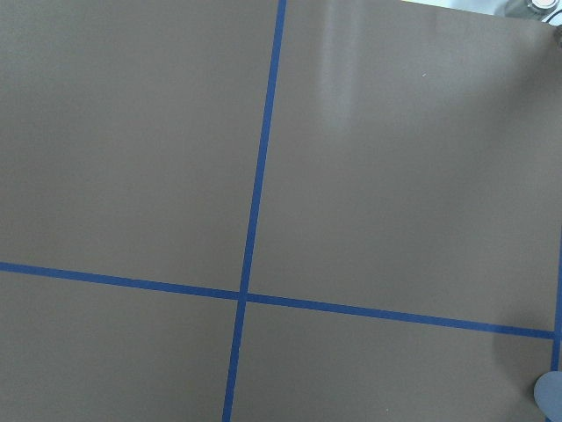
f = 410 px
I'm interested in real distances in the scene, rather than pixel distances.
Pixel (x=98, y=72) from pixel (x=256, y=88), distance?
Roughly 19.4 cm in a straight line.
Find the depth of pixel (x=256, y=88).
It's 51.1 cm away.
How far away from the viewer does pixel (x=93, y=56) sit?
50.2 cm, roughly.
From this vantage point, how far off is pixel (x=98, y=72)?
Roughly 50.1 cm from the viewpoint.
How far is pixel (x=466, y=250) away from pixel (x=93, y=56)?
It comes to 52.2 cm.
How far back from the lens is pixel (x=515, y=311)?
It's roughly 51.4 cm from the lens.
